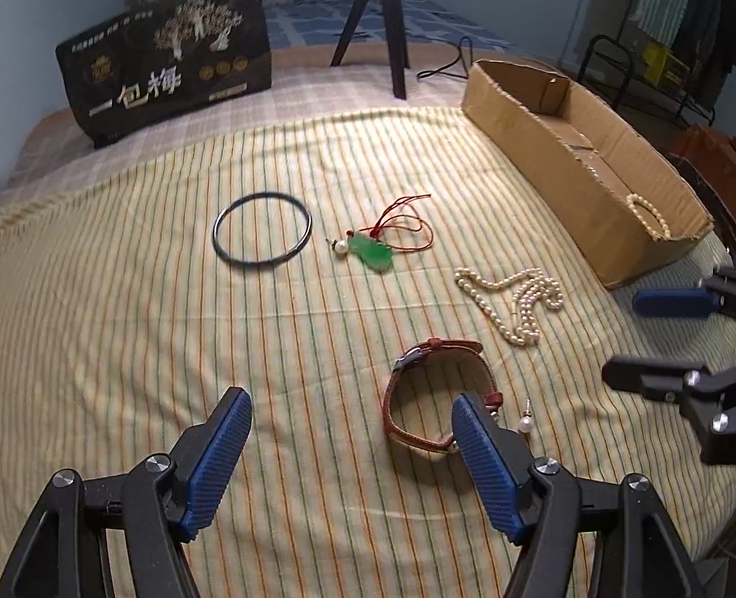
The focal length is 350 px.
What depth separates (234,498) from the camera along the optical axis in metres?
0.141

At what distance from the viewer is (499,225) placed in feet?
0.808

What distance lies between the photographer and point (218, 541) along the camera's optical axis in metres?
0.127

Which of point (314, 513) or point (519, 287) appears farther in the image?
point (519, 287)

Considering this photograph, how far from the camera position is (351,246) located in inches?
8.71

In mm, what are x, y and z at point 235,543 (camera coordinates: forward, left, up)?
(128, 63, -119)

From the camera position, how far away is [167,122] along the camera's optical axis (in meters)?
0.307

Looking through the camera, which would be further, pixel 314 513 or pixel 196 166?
pixel 196 166

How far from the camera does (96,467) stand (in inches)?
5.21

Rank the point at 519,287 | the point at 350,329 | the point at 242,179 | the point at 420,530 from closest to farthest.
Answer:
the point at 420,530
the point at 350,329
the point at 519,287
the point at 242,179

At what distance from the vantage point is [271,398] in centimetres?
17.0

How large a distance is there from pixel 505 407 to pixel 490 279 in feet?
0.276

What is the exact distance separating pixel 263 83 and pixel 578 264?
38.2cm

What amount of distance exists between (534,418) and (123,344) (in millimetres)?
246

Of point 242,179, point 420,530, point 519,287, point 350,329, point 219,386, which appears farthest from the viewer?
point 242,179

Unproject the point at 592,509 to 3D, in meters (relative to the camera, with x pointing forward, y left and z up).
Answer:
(0.057, -0.053, -0.048)

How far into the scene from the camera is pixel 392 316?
0.654ft

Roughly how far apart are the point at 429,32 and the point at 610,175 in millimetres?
562

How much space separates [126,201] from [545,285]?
33.1 centimetres

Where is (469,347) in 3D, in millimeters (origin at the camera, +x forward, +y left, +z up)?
(173, -53, -25)

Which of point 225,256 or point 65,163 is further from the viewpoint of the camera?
point 65,163

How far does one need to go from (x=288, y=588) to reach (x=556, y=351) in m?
0.201

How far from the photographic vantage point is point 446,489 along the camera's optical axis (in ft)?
0.498
